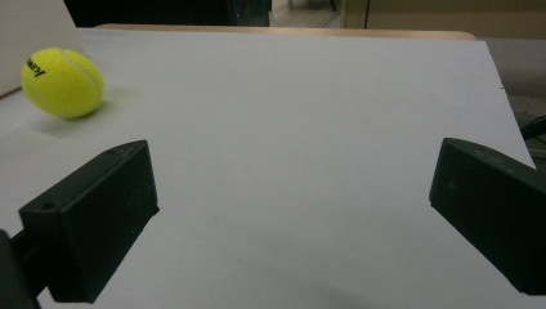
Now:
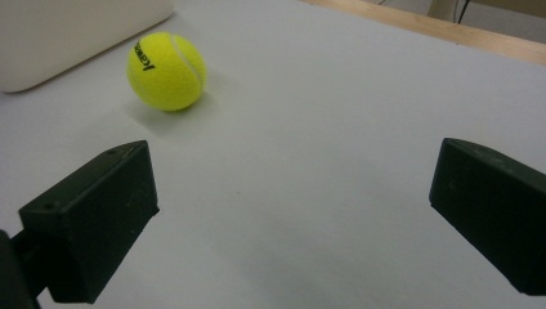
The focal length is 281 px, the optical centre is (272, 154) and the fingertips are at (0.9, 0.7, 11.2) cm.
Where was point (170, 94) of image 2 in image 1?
[65, 95]
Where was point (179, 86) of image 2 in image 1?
[73, 86]
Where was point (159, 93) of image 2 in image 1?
[53, 95]
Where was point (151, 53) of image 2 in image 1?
[41, 61]
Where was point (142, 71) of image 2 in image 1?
[34, 78]
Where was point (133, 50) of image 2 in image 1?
[26, 65]
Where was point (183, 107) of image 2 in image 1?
[85, 113]
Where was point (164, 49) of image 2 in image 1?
[53, 57]
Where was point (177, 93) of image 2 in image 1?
[72, 94]
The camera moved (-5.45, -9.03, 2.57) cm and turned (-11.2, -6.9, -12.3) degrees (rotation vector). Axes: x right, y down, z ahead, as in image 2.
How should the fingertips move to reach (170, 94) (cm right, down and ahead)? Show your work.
Match in image 1: (65, 95)
Lens distortion: small
Corrected for the turn = (65, 95) rotated by (11.2, 6.9, 12.3) degrees = (123, 1)
Disparity in y = 1 - 94 = -93 px
Pixels from centre = 1 - 154 = -153 px
Depth = (focal length × move down - pixels from centre × move ahead) / disparity = (281 × (-9.03) - (-153) × 2.57) / (-93) = (-2537.43 - (-393.21)) / (-93) = -2144.22 / (-93) = 23.1 cm
Right of the camera = (x - centre x) × depth / focal length = (170 - 272) × 23.1 / 281 = -8.4 cm
Down from the camera = (y - centre y) × depth / focal length = (94 - 154) × 23.1 / 281 = -4.9 cm
From the fingertips = (right, down, depth) - fingertips = (-8.4, -4.9, 23.1) - (0.9, 0.7, 11.2) = (-9.3, -5.6, 11.9) cm
Would the fingertips close on that exact spot? no
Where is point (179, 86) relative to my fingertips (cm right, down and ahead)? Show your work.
Match in image 1: (73, 86)
Lens distortion: small
Corrected for the turn = (73, 86) rotated by (11.2, 6.9, 12.3) degrees = (131, -7)
Disparity in y = -7 - 86 = -93 px
Pixels from centre = -7 - 154 = -161 px
Depth = (focal length × move down - pixels from centre × move ahead) / disparity = (281 × (-9.03) - (-161) × 2.57) / (-93) = (-2537.43 - (-413.77)) / (-93) = -2123.66 / (-93) = 22.8 cm
Right of the camera = (x - centre x) × depth / focal length = (179 - 272) × 22.8 / 281 = -7.5 cm
Down from the camera = (y - centre y) × depth / focal length = (86 - 154) × 22.8 / 281 = -5.5 cm
From the fingertips = (right, down, depth) - fingertips = (-7.5, -5.5, 22.8) - (0.9, 0.7, 11.2) = (-8.4, -6.2, 11.6) cm
Would the fingertips close on that exact spot? no
